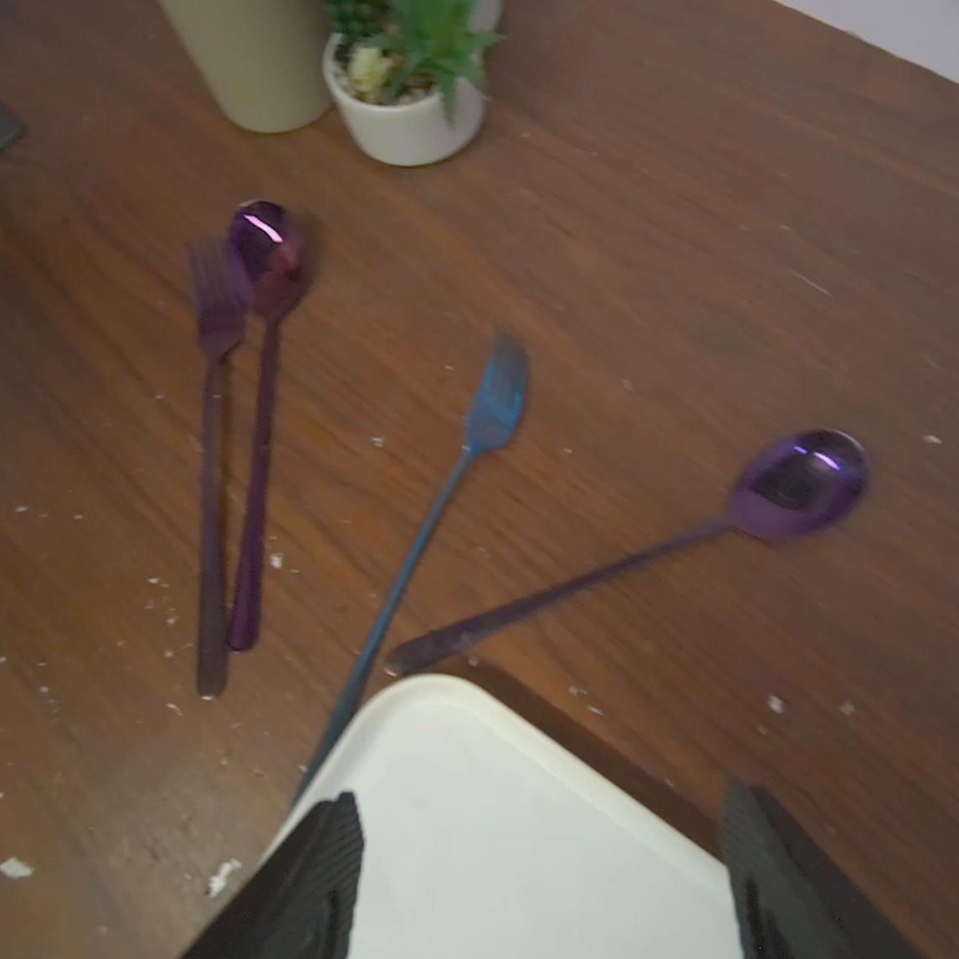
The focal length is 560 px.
If this photo were printed on thin paper and viewed through the back against a light, would the thin purple spoon at [265, 235] appear to the left or right of the blue fork at [500, 399]?
Right.

To tap the thin purple spoon at [265, 235] on the edge farthest from the gripper, which edge should the gripper aim for, left or right as seen by the camera?
Left.

